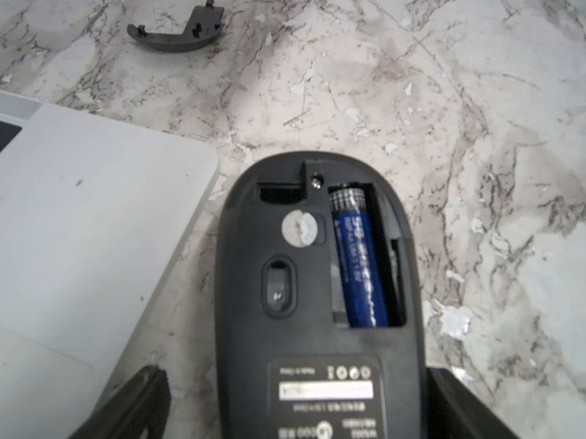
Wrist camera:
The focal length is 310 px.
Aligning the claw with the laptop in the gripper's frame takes 10.7 cm to the left and 3.1 cm up.
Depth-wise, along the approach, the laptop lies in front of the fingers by 4.7 cm.
